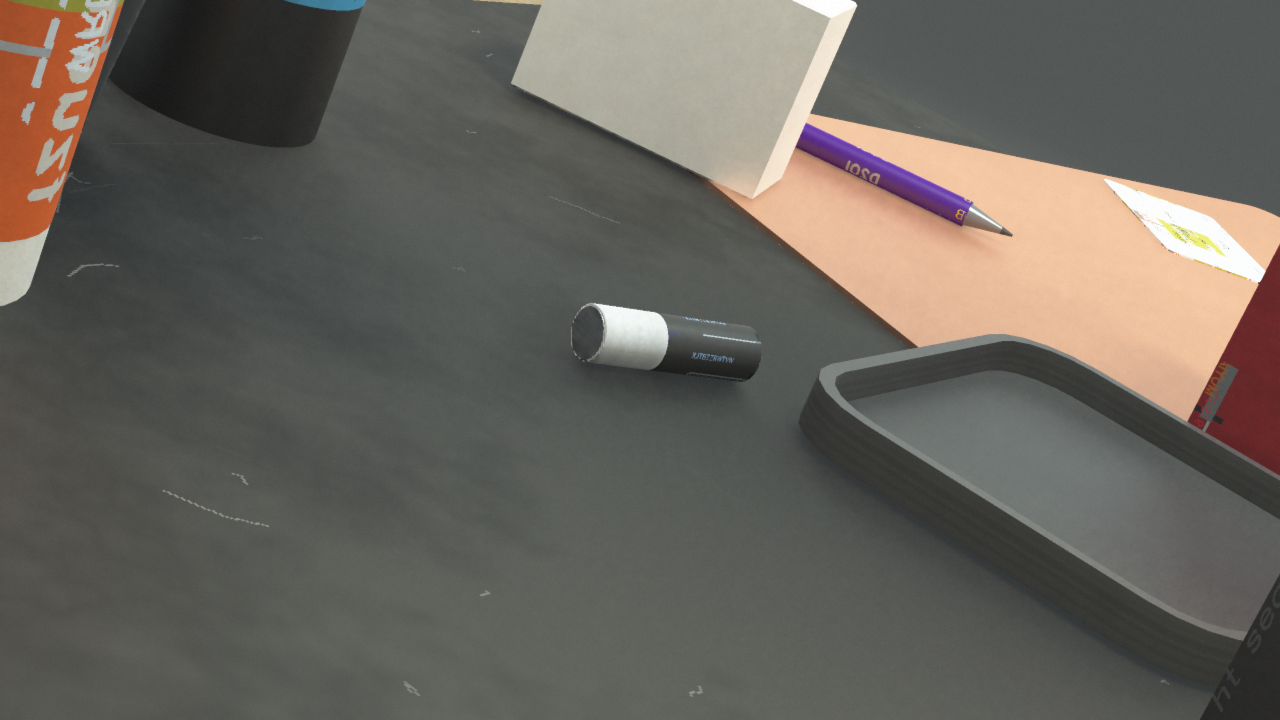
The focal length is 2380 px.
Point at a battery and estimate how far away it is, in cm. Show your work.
Location: (665, 343)
Endpoints: (662, 371), (670, 315)
Size in pixels = √((670 − 662)² + (371 − 315)²) = 57 px
True size ≈ 1.4 cm
Distance from the camera = focal length × true size ÷ size in pixels = 2380 × 1.4 ÷ 57 = 58.5 cm
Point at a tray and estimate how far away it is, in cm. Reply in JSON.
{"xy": [1068, 483], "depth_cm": 61.7}
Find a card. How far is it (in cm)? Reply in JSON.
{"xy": [1189, 233], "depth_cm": 97.5}
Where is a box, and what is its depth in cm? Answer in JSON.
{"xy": [690, 76], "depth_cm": 75.5}
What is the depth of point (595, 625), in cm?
44.9
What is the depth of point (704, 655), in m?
0.456
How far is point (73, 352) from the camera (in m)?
0.469
